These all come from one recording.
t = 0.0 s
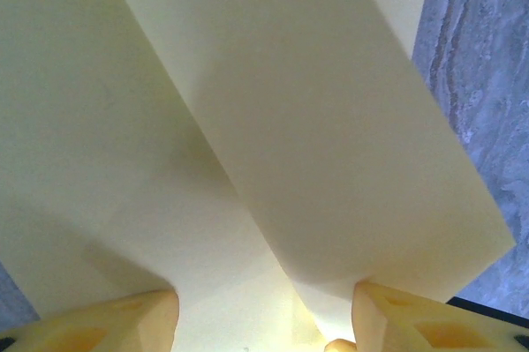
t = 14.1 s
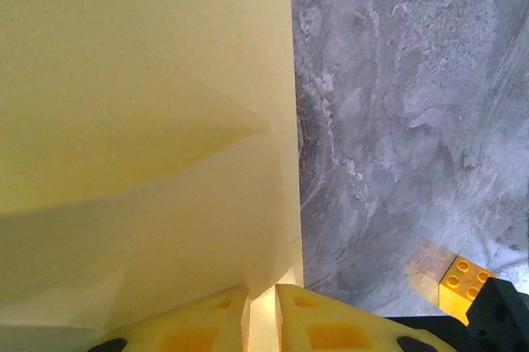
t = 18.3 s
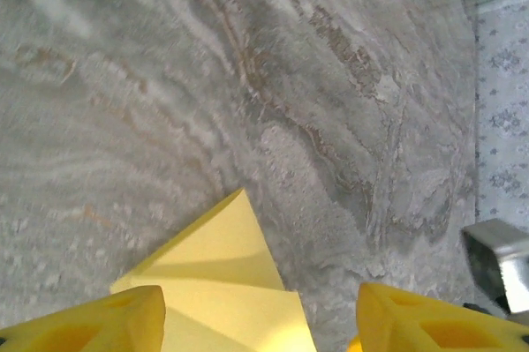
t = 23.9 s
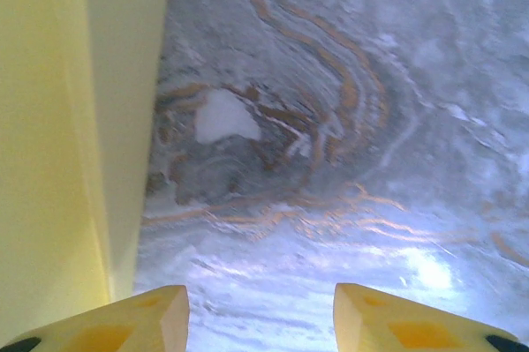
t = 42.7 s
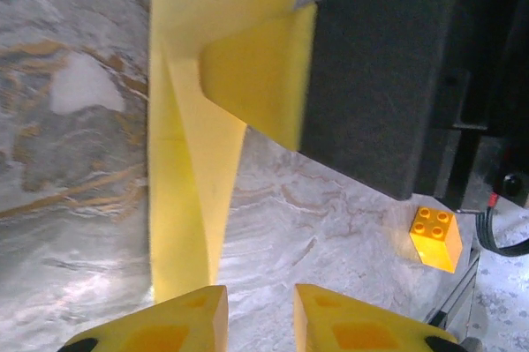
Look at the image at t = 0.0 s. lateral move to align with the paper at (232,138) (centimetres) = 0.6 left
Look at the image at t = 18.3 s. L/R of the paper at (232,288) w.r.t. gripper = left
